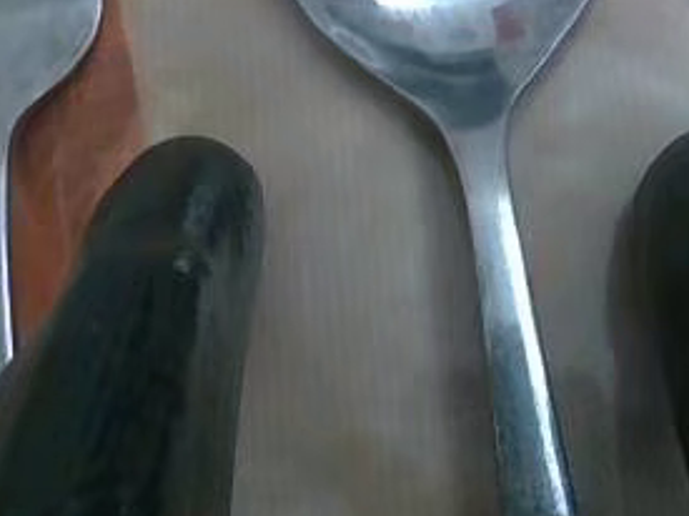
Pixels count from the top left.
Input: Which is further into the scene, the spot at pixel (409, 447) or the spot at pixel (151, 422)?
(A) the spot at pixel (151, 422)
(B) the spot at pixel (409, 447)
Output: (B)
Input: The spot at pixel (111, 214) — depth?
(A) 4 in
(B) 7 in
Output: (A)
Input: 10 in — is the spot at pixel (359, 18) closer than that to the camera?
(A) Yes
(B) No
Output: (A)
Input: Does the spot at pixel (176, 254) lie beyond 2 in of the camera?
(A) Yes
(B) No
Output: (A)
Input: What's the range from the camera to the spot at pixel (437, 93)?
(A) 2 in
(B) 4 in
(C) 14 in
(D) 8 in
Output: (B)
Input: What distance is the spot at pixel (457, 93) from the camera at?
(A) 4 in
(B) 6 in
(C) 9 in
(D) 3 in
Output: (A)
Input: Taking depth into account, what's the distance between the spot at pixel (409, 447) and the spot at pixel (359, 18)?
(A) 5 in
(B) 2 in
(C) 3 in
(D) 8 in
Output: (B)
